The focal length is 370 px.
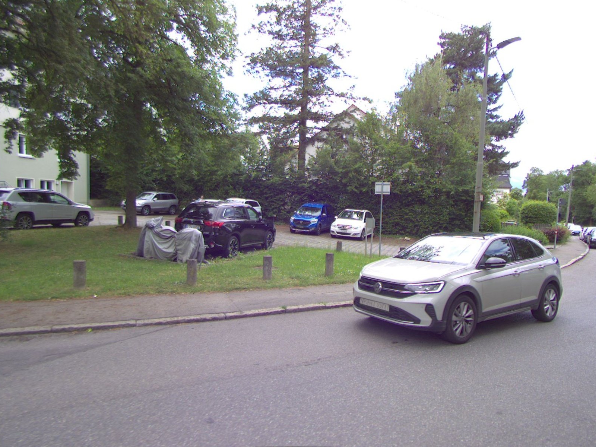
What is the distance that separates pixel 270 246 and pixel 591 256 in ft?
55.4

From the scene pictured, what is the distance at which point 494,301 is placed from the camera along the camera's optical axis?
18.1 ft

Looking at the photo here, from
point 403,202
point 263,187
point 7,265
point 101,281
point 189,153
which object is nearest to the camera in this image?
point 101,281

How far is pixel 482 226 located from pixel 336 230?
1012 centimetres

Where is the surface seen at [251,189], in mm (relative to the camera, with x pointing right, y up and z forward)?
(-3396, 2364, 26690)

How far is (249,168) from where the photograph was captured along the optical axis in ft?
84.6

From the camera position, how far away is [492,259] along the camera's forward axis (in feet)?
18.5

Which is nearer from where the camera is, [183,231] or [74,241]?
[183,231]

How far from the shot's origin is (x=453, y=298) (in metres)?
5.04

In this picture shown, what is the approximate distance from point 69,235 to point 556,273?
14.1 meters

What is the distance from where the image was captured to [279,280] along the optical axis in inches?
325

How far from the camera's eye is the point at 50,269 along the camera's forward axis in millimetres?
8026

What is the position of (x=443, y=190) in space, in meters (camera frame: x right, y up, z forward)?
(8.42, 1.81, 21.27)

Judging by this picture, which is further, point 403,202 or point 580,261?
point 403,202

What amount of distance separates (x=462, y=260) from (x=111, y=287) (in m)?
6.14

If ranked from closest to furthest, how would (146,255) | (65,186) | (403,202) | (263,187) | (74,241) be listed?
(146,255) → (74,241) → (403,202) → (263,187) → (65,186)

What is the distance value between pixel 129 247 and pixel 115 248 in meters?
0.44

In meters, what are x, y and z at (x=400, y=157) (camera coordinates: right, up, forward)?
(6.42, 3.98, 22.85)

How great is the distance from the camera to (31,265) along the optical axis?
8.23 meters

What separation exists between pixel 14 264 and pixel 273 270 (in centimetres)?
588

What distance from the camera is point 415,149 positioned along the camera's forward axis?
76.0 ft

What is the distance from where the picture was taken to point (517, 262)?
5.45m
